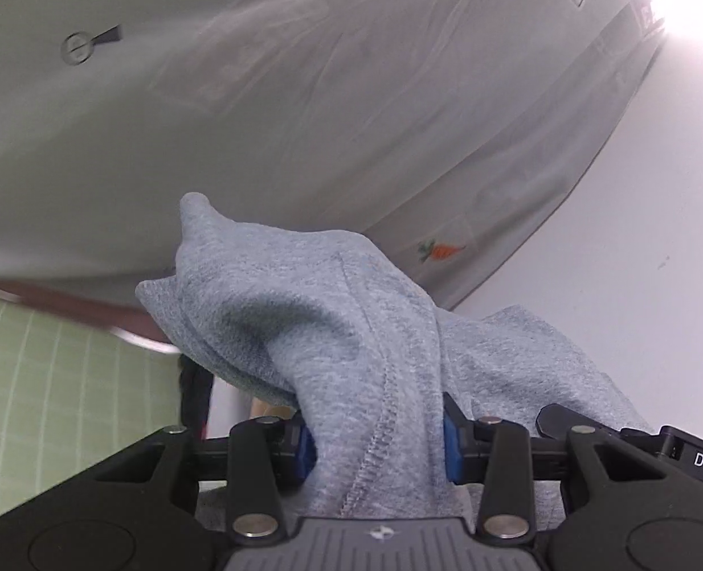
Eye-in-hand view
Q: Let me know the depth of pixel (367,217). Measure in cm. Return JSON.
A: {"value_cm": 47.0}
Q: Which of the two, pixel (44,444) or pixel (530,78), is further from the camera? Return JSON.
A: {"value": "pixel (530,78)"}
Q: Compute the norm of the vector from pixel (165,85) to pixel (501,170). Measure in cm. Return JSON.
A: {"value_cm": 35.6}
